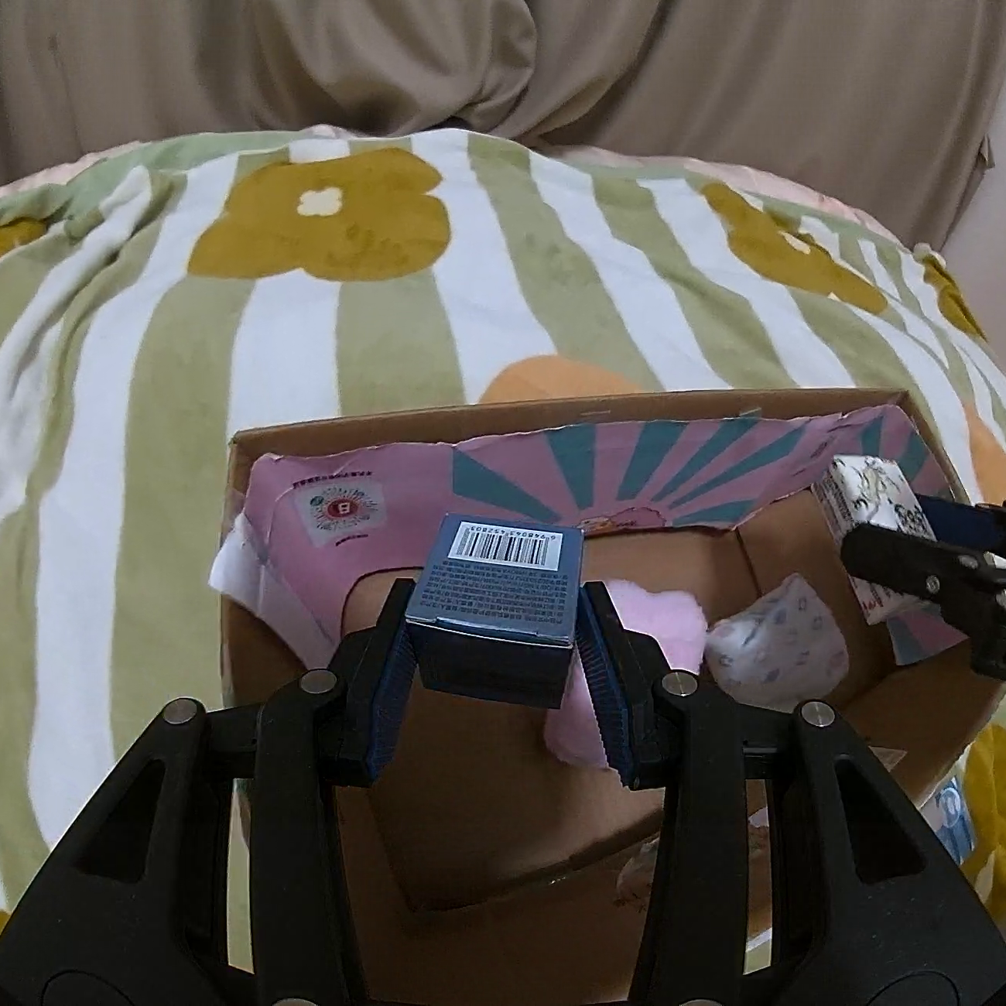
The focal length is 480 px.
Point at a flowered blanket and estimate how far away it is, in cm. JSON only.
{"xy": [373, 309], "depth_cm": 30.1}
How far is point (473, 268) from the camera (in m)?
0.353
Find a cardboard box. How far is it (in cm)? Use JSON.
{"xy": [459, 843], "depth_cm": 14.8}
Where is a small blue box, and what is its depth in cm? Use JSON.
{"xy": [493, 606], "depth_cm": 9.9}
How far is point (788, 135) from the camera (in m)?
0.612
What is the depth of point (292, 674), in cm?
11.9
